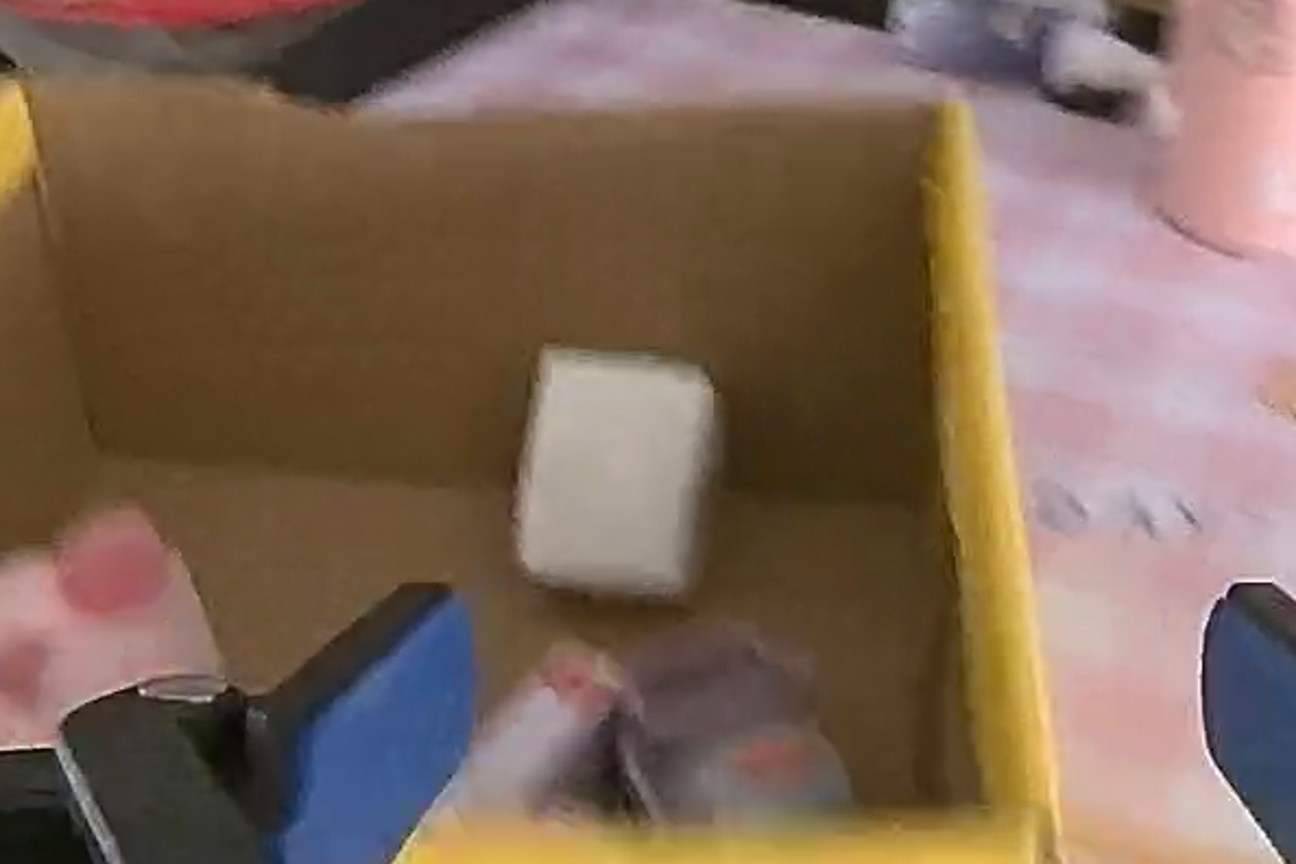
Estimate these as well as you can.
Compared with the white foam block seen at <618, 470>, the pink plush toy sits to the left in the photo.
In this shot, the vertical image direction of the white foam block seen at <618, 470> with respect to the pink plush toy is up.
